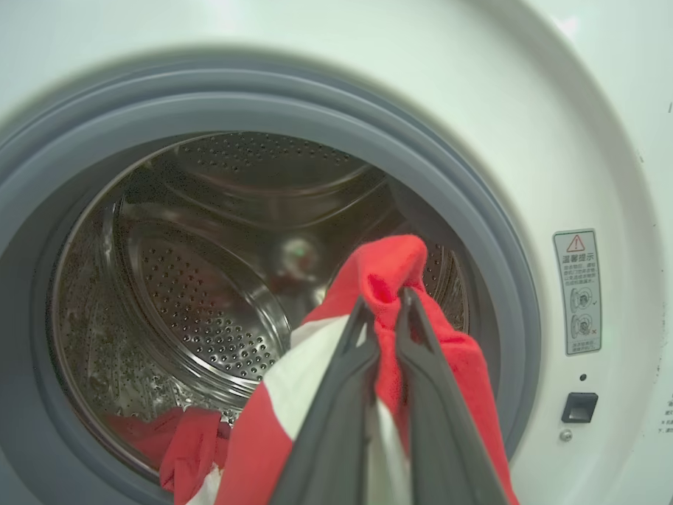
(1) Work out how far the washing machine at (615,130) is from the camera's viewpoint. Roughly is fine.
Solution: It's roughly 6 in from the lens.
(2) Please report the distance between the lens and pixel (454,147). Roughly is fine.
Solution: Maybe 7 in.
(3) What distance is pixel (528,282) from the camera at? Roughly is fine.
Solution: It's roughly 7 in from the lens.
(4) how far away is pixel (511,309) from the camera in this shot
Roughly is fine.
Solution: It's 7 in away.
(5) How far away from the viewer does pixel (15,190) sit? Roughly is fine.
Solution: 7 in.
